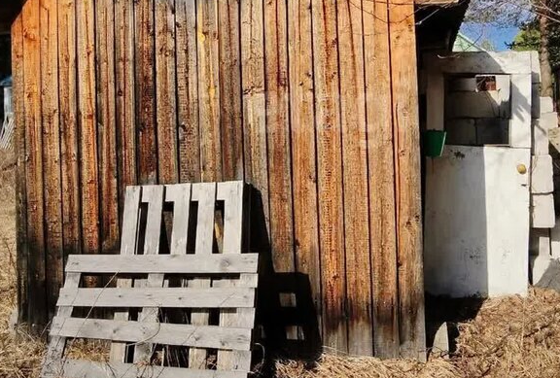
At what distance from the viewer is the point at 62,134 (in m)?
4.89

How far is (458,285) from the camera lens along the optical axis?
17.4ft

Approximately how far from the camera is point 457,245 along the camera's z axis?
5289mm

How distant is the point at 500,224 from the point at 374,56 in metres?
2.40

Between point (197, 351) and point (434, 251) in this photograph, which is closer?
point (197, 351)

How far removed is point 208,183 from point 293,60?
1251 mm

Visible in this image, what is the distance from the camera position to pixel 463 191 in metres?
5.25

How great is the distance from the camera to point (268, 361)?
4.22 m

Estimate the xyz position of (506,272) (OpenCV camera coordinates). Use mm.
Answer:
(2359, 870, 5223)

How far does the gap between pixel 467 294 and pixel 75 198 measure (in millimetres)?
3967

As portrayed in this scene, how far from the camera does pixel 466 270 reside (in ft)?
17.4

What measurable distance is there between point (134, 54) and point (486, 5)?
3121 mm

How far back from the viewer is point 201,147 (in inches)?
177

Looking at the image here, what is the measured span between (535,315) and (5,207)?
11012 mm

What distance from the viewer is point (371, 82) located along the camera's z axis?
13.3 ft

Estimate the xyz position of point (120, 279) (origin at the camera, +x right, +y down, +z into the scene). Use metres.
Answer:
(-1.28, 0.72, 4.39)

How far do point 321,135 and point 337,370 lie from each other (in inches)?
72.0

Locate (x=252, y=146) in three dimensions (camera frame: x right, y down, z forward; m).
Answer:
(-0.22, -0.36, 4.34)

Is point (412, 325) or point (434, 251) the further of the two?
point (434, 251)

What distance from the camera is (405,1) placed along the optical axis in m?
3.90

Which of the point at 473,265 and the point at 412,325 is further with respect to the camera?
the point at 473,265
